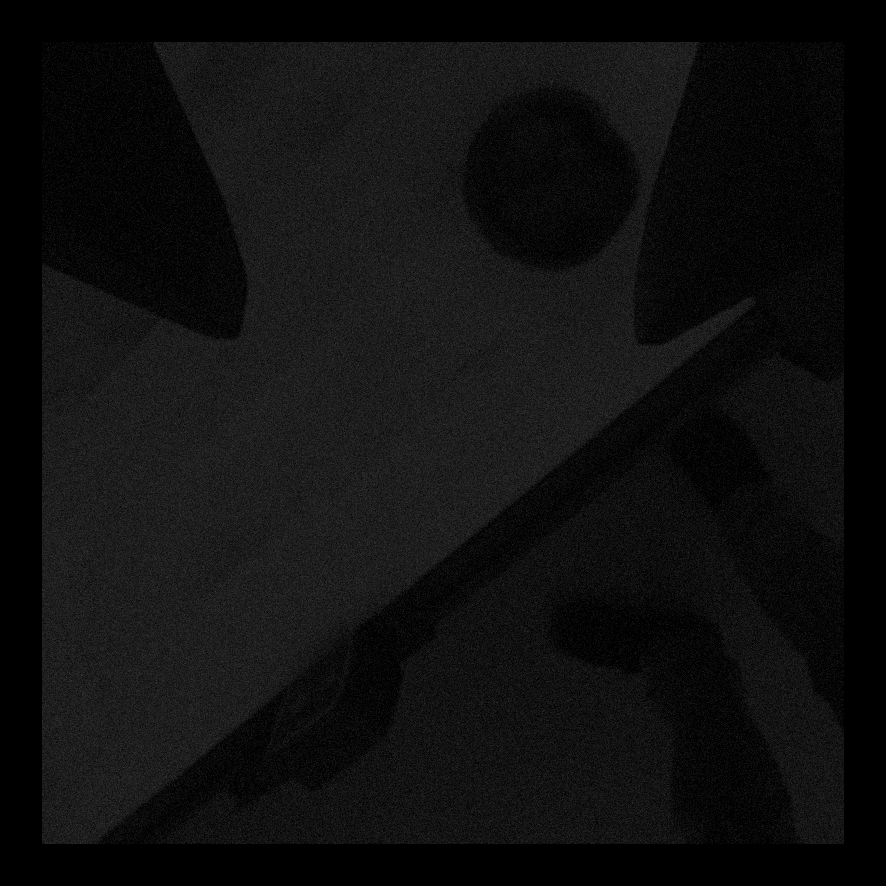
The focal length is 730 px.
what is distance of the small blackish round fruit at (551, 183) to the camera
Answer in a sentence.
The picture puts the small blackish round fruit at (551, 183) at a depth of 22.0 cm.

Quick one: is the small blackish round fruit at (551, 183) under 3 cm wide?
No.

